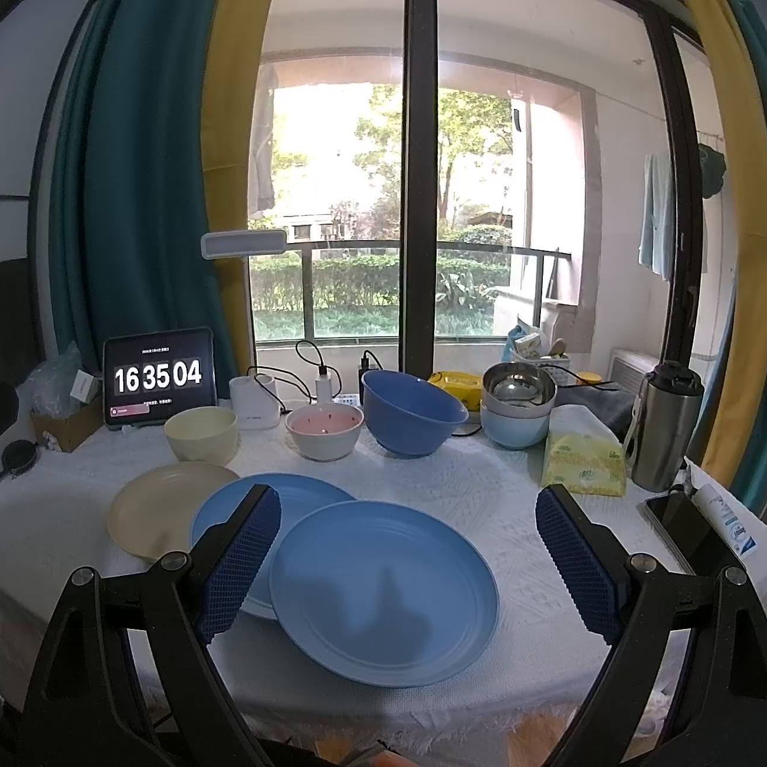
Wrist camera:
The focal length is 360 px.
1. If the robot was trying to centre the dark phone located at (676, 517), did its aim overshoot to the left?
yes
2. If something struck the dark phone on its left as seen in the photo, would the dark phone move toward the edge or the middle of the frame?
the edge
